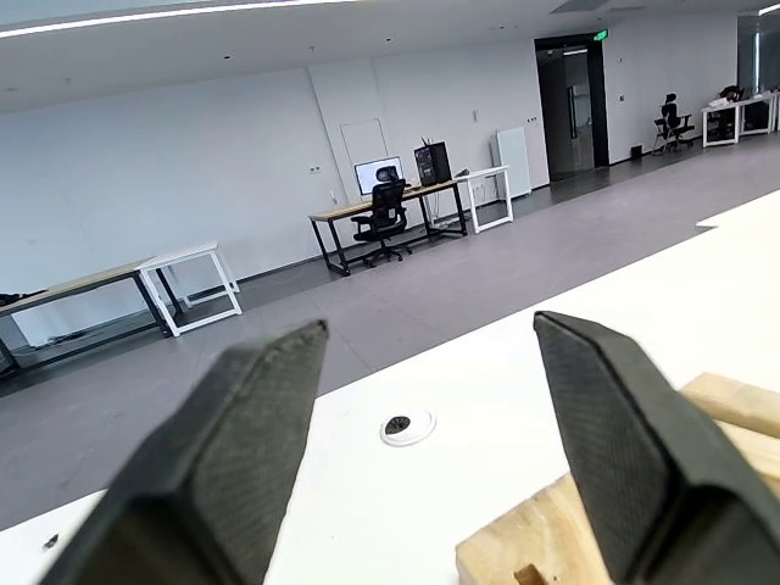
Query: How long is the round grommet?
Result: 6.0 cm
Query: From where this photo was taken, how far away is the round grommet?
Result: 39.5 cm
